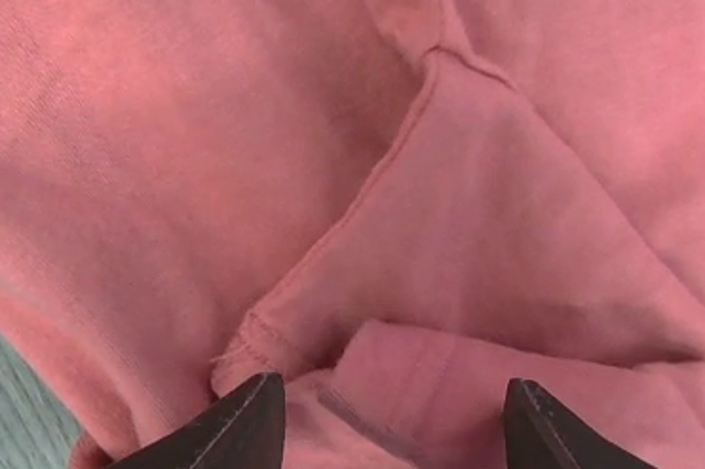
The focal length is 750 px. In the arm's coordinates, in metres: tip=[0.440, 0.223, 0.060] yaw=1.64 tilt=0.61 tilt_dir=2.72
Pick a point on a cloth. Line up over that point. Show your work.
Cloth: pixel (405, 130)
Where the gripper would land: (382, 381)
Error right in the image ≈ 0.009 m
Error up in the image ≈ 0.049 m
Image right, in the arm's axes = (cos(yaw), sin(yaw)) = (cos(1.64), sin(1.64)) = (-0.069, 0.998)
Image up, in the arm's axes = (-sin(yaw), cos(yaw)) = (-0.998, -0.069)
Move = error right × image right + error up × image up = 0.009 × (-0.069, 0.998) + 0.049 × (-0.998, -0.069) = (-0.050, 0.006) m
New position = tip + move = (0.440, 0.223) + (-0.050, 0.006) = (0.390, 0.229) m
Distance to move = √((-0.050)² + 0.006²) = 0.050 m
Lined up already (within 0.02 m)? 0.050 ≥ 0.02, so no
